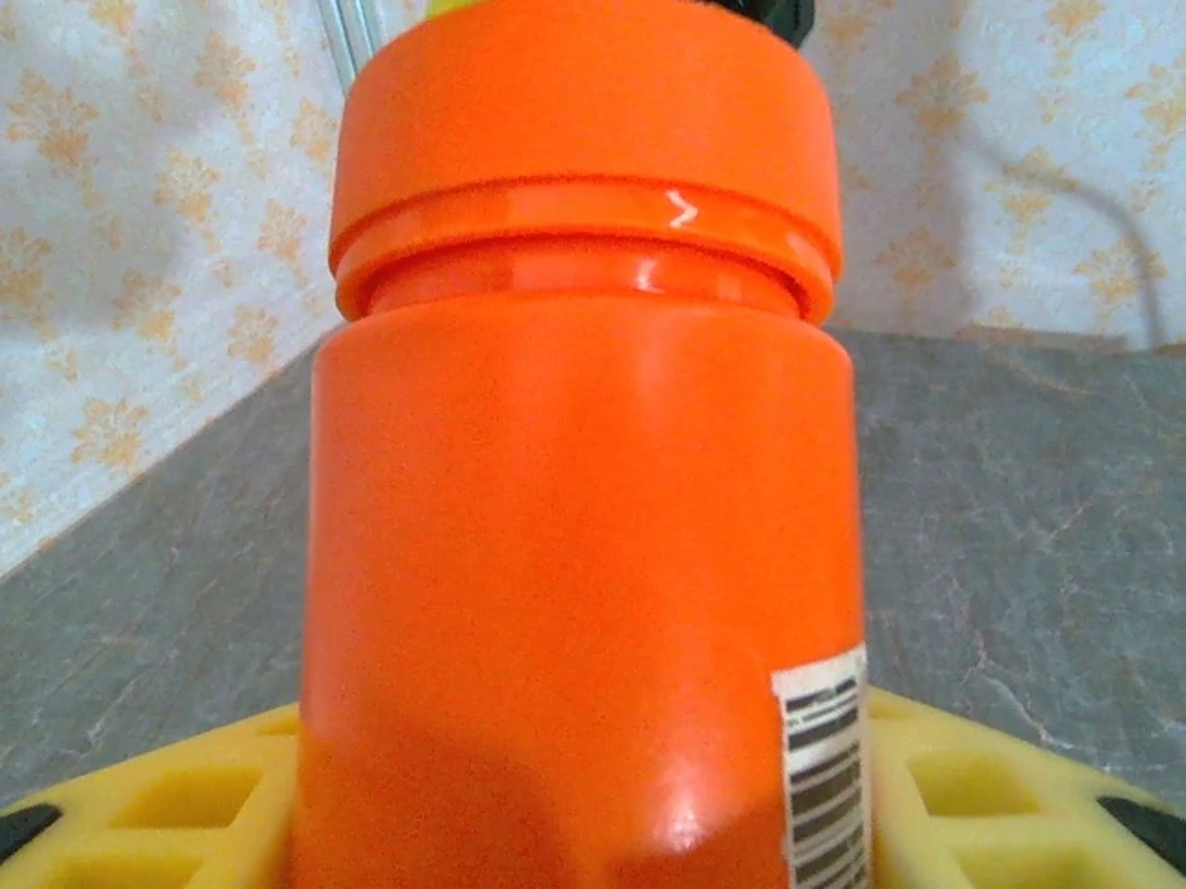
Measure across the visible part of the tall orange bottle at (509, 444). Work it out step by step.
Actual size ≈ 4.5 cm
Edge pixels: (314, 444), (853, 444)
Size in pixels = 853 − 314 = 539 px
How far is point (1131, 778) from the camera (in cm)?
28.0
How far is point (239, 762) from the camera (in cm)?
6.9
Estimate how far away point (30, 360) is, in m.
0.451
